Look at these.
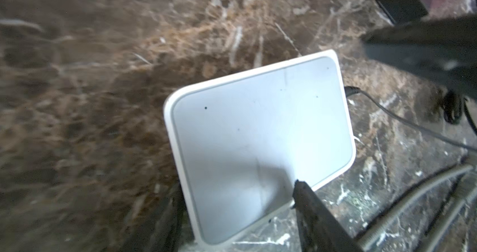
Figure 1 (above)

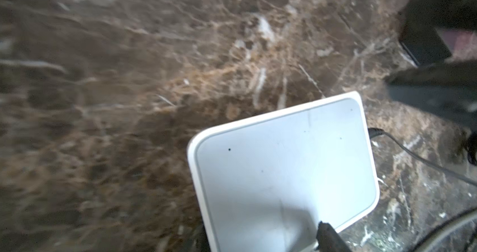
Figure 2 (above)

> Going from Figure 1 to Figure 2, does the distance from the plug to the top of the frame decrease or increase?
increase
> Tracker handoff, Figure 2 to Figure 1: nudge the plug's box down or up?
up
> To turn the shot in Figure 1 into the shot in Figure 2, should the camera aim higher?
yes
